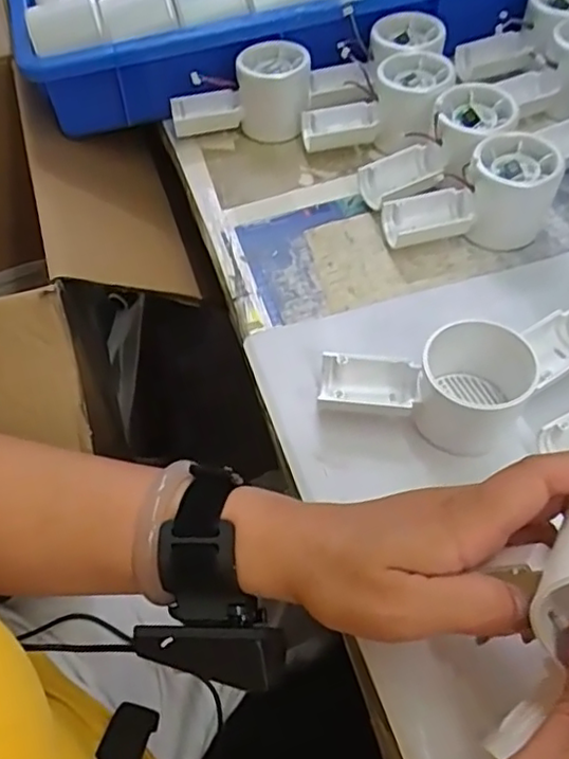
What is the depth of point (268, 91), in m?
0.524
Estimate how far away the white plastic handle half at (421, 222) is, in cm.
47.1
